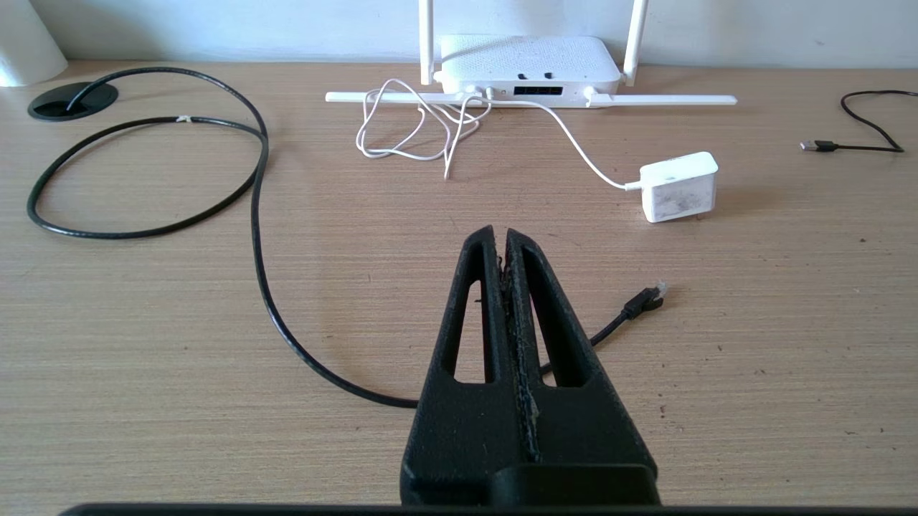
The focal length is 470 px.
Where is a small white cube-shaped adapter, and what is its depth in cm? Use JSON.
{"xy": [677, 180], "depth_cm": 37.6}
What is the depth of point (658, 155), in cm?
47.6
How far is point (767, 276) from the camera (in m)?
0.38
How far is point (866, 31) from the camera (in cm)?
57.8
